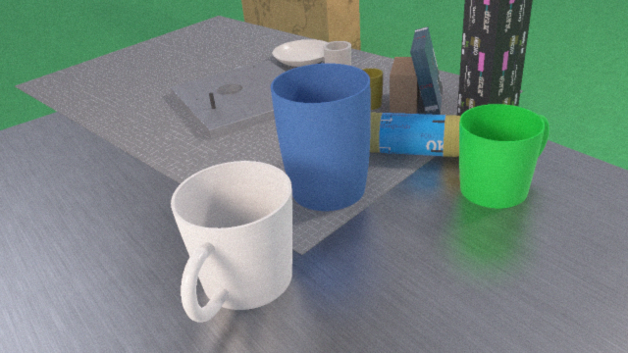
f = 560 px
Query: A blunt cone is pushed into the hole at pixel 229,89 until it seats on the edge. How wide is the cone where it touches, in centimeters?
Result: 3.6 centimetres.
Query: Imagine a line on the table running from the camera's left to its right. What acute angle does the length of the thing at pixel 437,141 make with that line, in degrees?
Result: 14°.
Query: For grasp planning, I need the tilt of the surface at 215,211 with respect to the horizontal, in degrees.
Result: 84°.
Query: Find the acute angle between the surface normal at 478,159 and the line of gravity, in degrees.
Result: 86°.
